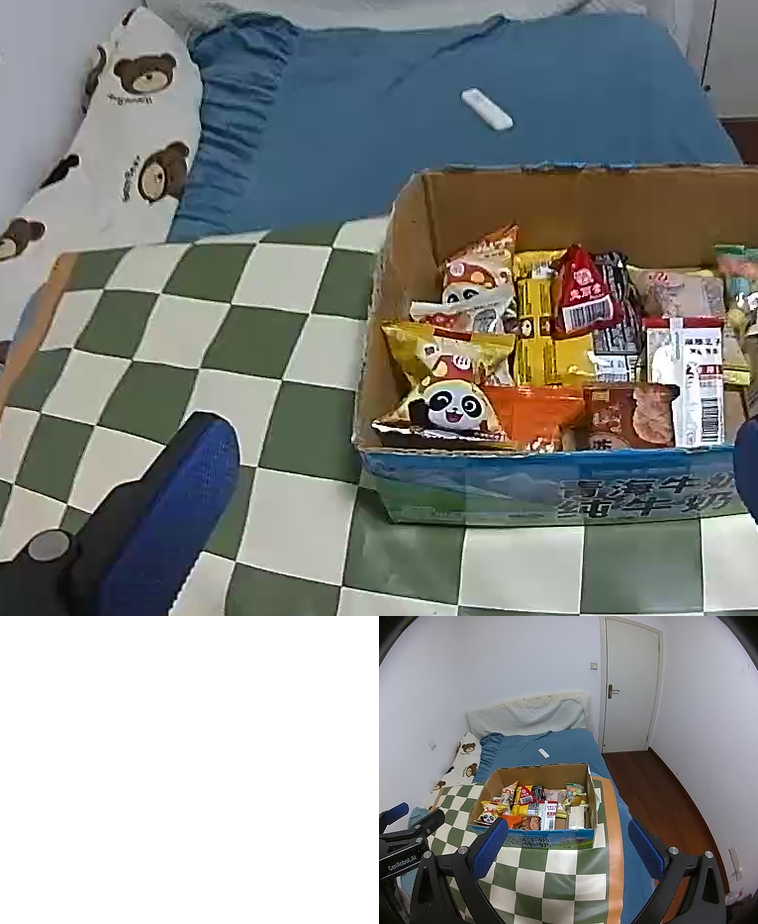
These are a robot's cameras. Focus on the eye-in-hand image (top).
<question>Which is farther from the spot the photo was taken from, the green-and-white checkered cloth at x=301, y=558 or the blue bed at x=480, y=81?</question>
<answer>the blue bed</answer>
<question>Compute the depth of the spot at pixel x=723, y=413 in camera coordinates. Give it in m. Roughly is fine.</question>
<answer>0.37 meters</answer>
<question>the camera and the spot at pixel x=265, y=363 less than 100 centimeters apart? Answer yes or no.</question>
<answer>yes</answer>
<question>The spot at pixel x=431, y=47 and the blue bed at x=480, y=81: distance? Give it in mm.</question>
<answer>210 millimeters</answer>
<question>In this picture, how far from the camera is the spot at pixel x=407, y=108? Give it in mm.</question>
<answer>1268 millimeters</answer>
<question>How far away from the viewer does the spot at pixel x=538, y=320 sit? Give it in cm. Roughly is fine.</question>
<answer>42 centimeters</answer>
